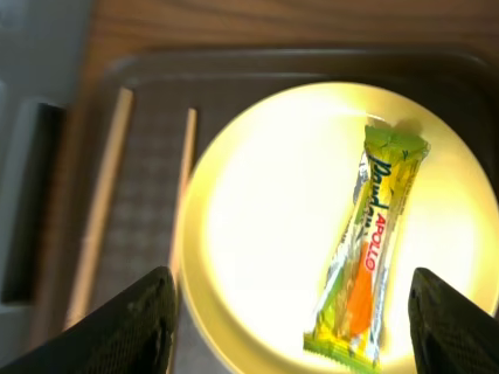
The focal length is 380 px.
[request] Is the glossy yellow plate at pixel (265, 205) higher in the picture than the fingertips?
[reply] Yes.
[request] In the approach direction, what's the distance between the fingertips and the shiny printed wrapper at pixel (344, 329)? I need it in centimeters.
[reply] That'd be 8.2 centimeters.
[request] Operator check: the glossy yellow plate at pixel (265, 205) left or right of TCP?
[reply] Hmm, left.
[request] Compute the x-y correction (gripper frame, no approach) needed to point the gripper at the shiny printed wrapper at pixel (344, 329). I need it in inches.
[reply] Move the gripper 1.2 inches right and 4.0 inches down.
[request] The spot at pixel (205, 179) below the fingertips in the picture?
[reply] No.
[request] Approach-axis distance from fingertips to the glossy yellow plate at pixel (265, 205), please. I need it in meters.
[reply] Something like 0.139 meters.
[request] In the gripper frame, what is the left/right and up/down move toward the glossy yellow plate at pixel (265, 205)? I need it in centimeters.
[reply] The alignment correction needed for the glossy yellow plate at pixel (265, 205) in the gripper frame is 1.5 centimeters left and 5.5 centimeters down.
